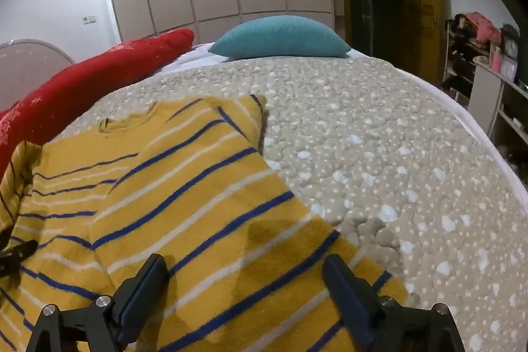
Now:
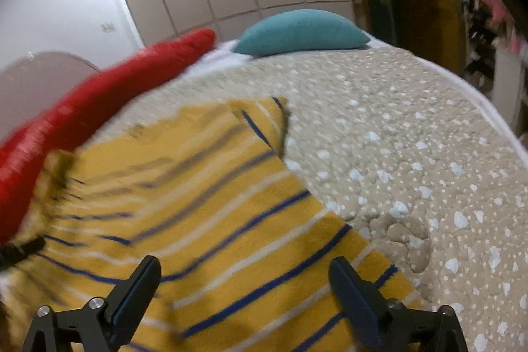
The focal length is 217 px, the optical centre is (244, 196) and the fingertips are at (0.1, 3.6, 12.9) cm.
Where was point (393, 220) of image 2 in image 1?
[382, 224]
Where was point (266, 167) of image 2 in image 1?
[246, 164]
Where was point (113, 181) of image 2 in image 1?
[77, 177]
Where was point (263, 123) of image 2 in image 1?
[241, 120]
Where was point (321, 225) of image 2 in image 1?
[308, 231]
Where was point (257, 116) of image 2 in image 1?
[235, 114]
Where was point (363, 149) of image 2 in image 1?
[346, 152]
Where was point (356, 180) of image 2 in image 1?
[340, 182]
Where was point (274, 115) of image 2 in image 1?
[253, 113]
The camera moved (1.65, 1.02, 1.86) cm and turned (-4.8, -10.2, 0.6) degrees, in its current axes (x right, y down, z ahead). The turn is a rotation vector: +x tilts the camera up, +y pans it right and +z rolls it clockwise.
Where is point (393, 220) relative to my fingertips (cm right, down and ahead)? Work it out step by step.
In image 1: (382, 224)
Lens distortion: too large to triangulate
Depth ≈ 13.5 cm
Right of the camera ≈ 11.2 cm
Down from the camera ≈ 1.8 cm
Offset = (right, down, depth) - fingertips = (11.2, 1.8, 13.5) - (0.1, 3.6, 12.9) = (11.1, -1.8, 0.6) cm
Would the fingertips close on that exact spot? no
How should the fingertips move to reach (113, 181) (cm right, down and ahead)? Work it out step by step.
In image 1: (77, 177)
Lens distortion: too large to triangulate
Depth ≈ 26.1 cm
Right of the camera ≈ -18.3 cm
Down from the camera ≈ -2.1 cm
Offset = (right, down, depth) - fingertips = (-18.3, -2.1, 26.1) - (0.1, 3.6, 12.9) = (-18.4, -5.7, 13.2) cm
Would the fingertips close on that exact spot? no
